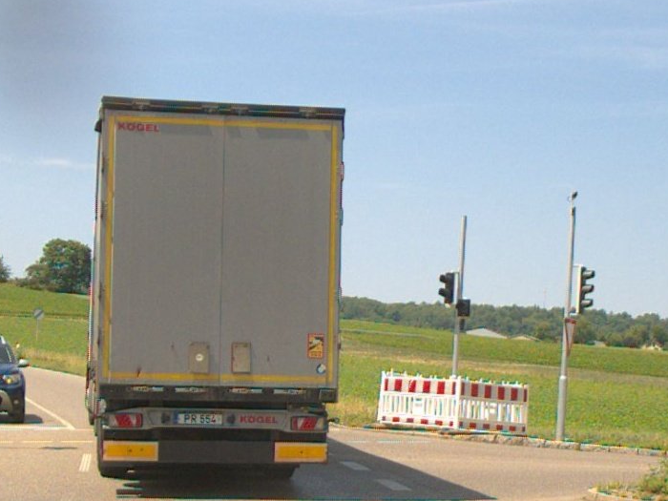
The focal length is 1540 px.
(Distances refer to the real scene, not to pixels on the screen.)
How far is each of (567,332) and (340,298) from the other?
13888 mm

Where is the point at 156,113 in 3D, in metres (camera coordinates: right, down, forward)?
(-1.80, -1.32, 15.64)

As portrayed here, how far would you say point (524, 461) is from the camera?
23.9 m

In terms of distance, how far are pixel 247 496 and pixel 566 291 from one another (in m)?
14.2

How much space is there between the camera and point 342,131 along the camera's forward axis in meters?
16.0

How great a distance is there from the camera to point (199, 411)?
1906 cm

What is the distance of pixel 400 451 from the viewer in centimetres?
2600

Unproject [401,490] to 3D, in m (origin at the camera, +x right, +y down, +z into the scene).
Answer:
(0.79, 2.67, 17.94)

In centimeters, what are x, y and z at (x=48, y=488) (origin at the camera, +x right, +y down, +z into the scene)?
(-323, 255, 1725)

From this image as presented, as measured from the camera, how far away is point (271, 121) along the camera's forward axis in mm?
15770

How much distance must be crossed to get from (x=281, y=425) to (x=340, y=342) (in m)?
1.03

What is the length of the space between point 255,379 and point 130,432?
136 cm

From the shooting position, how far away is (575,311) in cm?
2944

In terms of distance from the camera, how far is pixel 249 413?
18931 mm

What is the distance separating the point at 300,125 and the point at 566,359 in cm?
1475

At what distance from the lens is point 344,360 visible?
15.8m

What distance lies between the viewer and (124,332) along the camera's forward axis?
1543 centimetres
